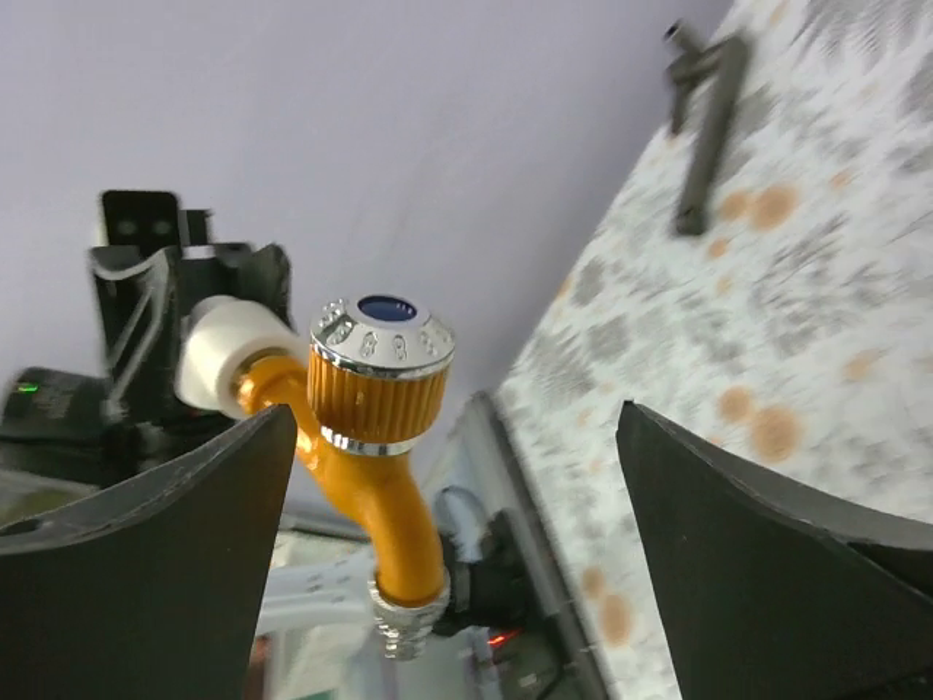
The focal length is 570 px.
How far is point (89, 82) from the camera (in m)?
0.550
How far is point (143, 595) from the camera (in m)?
0.078
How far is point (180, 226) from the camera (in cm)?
32.9
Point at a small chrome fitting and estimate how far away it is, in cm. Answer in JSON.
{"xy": [403, 626], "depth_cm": 15.9}
